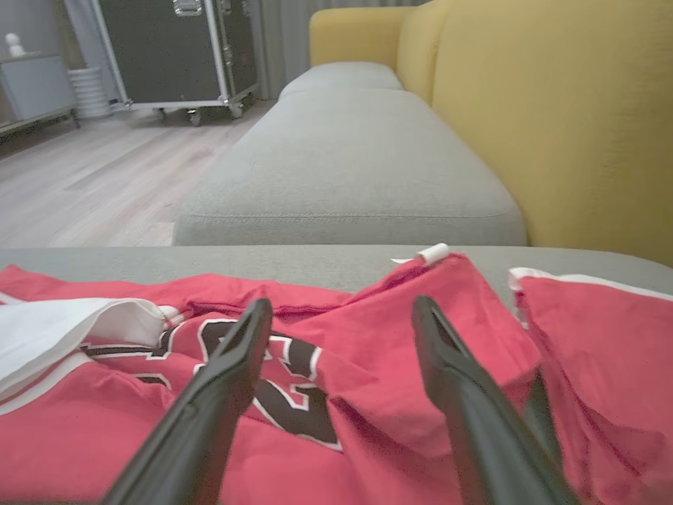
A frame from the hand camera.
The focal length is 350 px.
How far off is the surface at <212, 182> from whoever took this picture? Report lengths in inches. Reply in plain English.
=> The surface at <212, 182> appears at a camera distance of 23.1 in.
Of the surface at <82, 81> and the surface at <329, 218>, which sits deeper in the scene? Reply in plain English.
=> Checking the surface at <82, 81> against the surface at <329, 218>, the farther from the camera turns out to be the surface at <82, 81>.
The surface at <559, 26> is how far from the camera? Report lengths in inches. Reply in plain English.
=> Looking through the camera, the surface at <559, 26> is about 20.4 in away.
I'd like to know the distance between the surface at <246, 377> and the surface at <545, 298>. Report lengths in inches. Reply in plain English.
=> A straight line from the surface at <246, 377> to the surface at <545, 298> would be 7.5 in long.
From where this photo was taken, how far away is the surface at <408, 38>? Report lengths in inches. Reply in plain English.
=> Looking through the camera, the surface at <408, 38> is about 74.4 in away.
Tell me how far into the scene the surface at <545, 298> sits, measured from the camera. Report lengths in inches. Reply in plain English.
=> From the viewpoint of this photo, the surface at <545, 298> is 8.1 in away.
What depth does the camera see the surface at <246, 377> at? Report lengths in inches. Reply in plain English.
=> The surface at <246, 377> sits 3.3 in from the camera.
